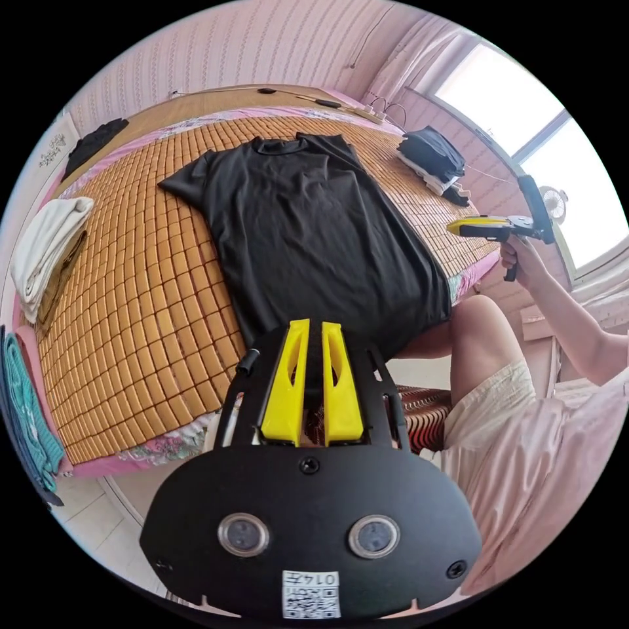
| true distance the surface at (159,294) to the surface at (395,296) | 41.3 cm |
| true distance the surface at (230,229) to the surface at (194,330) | 17.6 cm |
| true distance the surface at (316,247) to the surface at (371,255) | 11.2 cm |
